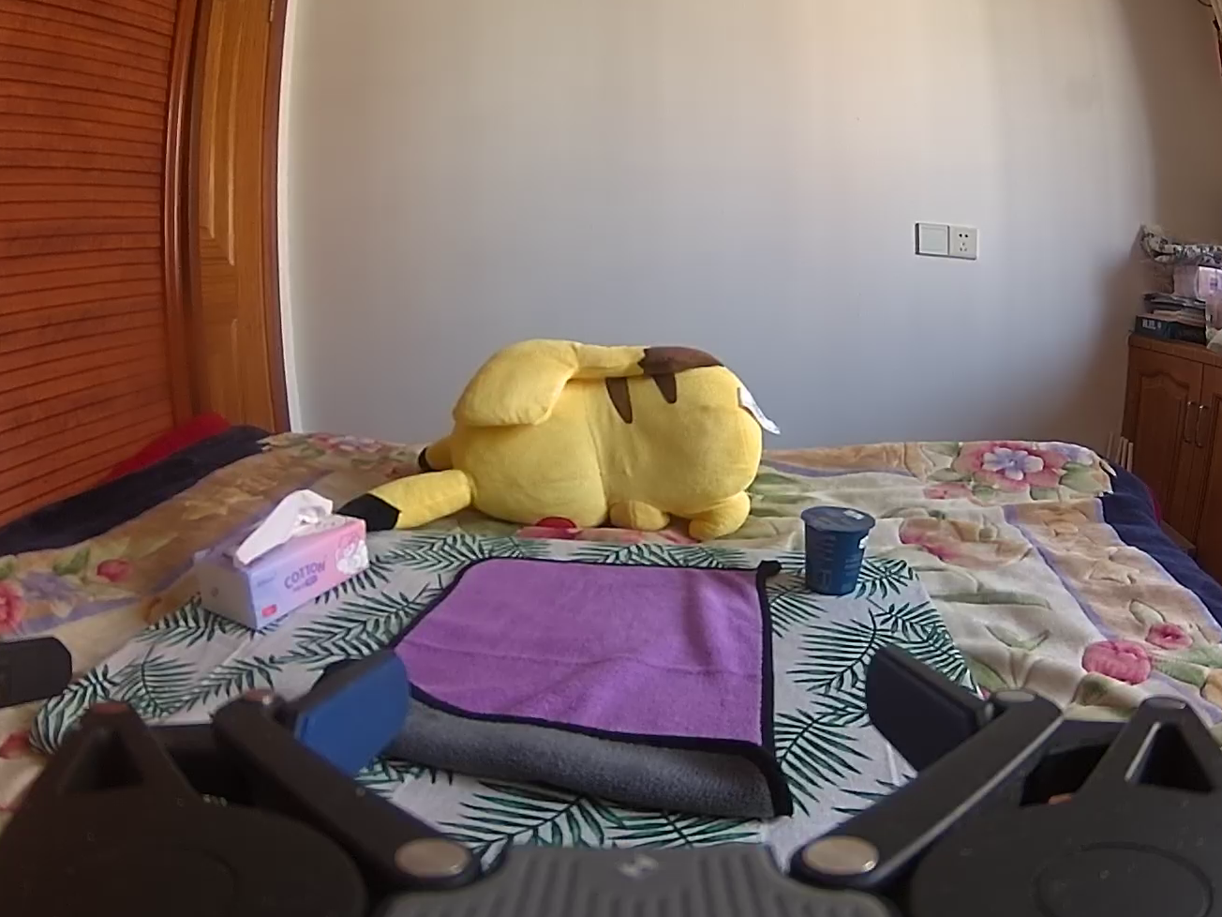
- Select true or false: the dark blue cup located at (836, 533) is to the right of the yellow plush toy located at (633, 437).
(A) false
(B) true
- (B) true
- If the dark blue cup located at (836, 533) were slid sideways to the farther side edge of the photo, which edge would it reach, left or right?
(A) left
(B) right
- (A) left
